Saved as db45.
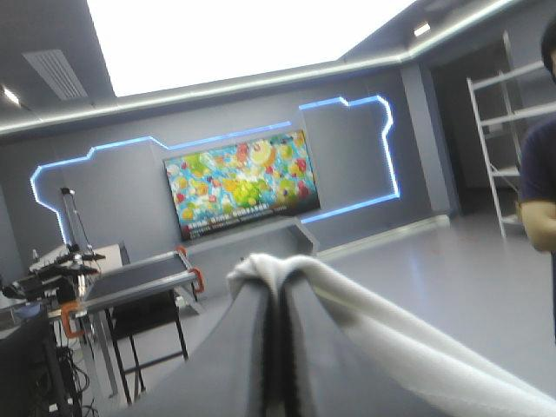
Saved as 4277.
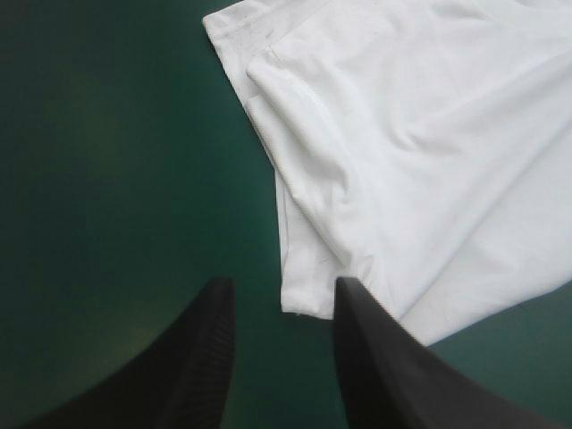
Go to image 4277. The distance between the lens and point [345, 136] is 0.35m.
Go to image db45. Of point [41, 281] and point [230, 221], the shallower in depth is point [41, 281].
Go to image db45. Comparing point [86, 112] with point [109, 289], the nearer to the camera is point [109, 289].
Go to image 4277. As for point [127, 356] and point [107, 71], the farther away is point [107, 71].
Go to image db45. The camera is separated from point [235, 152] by 5.43m.
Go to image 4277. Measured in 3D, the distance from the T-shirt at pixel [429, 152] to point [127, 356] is 0.28m.
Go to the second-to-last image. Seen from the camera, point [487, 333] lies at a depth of 3.02m.
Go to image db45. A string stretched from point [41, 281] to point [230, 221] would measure 2.78m.
